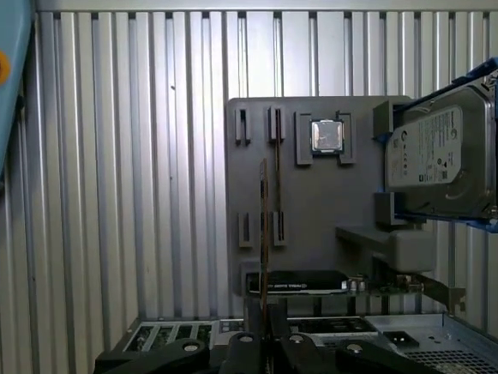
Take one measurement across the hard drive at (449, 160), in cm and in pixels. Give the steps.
Actual size ≈ 9.8 cm
Opposite edges: (449, 92), (449, 217)
Size in the image = 217 − 92 = 125 px
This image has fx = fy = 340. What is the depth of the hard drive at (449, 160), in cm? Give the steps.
Depth = focal length × actual size / size in the image = 340 × 9.8 / 125 = 26.7 cm
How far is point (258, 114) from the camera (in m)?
0.362
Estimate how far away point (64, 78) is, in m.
0.359
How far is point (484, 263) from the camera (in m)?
0.387
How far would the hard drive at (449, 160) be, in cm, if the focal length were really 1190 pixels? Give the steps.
Depth = focal length × actual size / size in the image = 1190 × 9.8 / 125 = 93.3 cm
